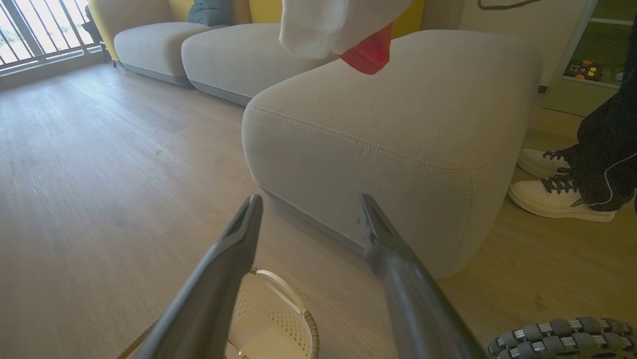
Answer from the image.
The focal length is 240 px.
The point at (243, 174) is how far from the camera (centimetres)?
Maybe 90.4 cm.
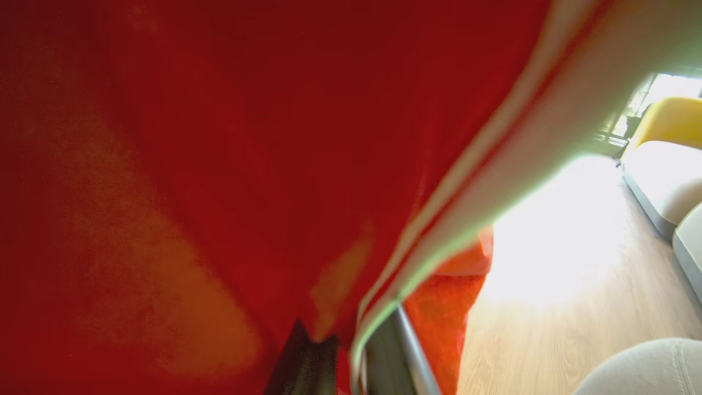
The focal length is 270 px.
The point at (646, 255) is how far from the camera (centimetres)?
Maybe 108.1 cm.
